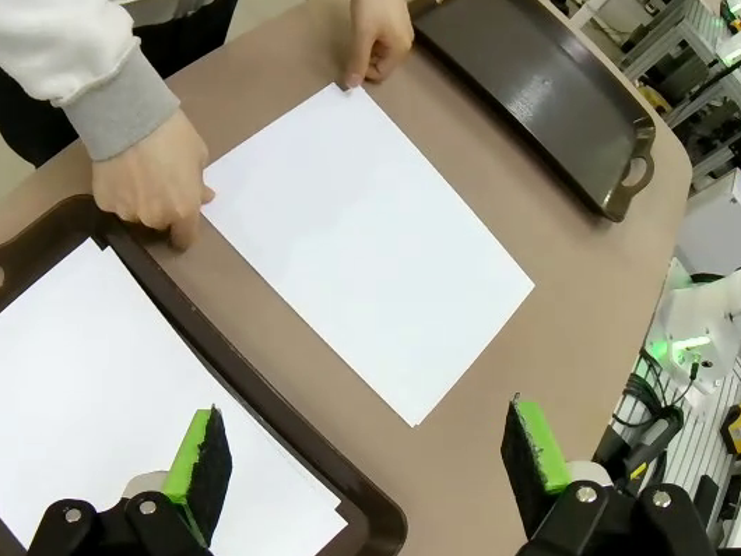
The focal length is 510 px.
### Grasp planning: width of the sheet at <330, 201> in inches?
12.0 in

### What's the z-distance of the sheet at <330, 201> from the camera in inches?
18.7 in

